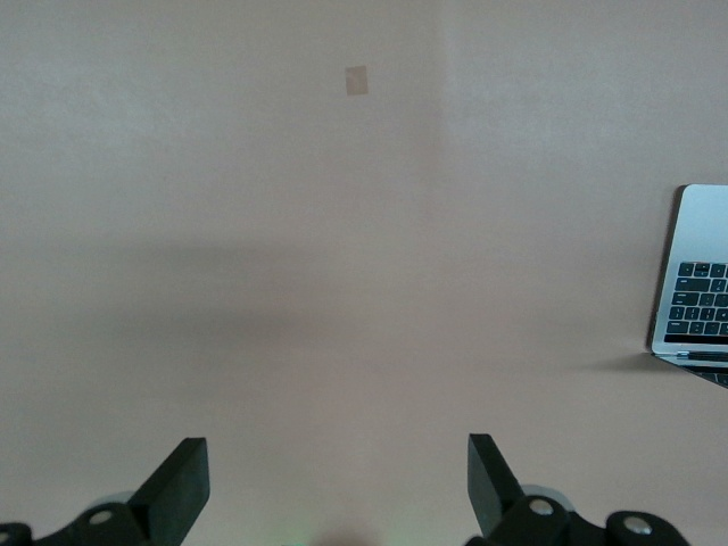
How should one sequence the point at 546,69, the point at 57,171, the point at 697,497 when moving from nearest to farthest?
the point at 546,69
the point at 57,171
the point at 697,497

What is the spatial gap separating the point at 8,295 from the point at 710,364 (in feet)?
2.94

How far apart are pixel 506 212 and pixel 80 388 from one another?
60.1 centimetres

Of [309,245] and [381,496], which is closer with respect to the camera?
[309,245]

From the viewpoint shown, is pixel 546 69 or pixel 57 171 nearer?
pixel 546 69

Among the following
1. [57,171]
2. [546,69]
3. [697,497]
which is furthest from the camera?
[697,497]

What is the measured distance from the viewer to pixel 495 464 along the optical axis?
0.409 ft

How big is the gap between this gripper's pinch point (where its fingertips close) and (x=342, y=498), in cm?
52.0

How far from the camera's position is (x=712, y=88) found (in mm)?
483

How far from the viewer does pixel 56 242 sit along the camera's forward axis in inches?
21.34

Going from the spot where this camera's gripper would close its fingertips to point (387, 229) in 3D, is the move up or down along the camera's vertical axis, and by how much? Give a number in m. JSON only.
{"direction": "up", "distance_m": 0.121}

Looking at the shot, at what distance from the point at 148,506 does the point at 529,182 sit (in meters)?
0.50

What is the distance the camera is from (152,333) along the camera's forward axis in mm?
568

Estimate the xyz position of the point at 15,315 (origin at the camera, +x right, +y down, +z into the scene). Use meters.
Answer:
(-0.456, 0.049, 0.566)

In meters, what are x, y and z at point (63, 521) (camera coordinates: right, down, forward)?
(-0.446, 0.357, 0.642)

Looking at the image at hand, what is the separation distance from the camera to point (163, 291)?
0.55m

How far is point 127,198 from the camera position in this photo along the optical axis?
20.76 inches

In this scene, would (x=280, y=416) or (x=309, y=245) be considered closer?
(x=309, y=245)

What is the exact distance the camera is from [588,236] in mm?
525

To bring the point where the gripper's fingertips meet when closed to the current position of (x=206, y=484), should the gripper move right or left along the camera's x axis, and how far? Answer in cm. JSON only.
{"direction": "left", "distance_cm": 4.5}

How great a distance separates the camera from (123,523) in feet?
0.33

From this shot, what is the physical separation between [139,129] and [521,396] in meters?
0.57

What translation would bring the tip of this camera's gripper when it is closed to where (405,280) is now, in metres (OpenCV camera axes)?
(0.057, -0.059, 0.379)

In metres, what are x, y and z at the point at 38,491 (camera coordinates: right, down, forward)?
(-0.475, 0.308, 0.631)

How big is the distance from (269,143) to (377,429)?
39.0 centimetres

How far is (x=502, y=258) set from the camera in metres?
0.53

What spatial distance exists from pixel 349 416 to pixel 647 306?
0.40 m
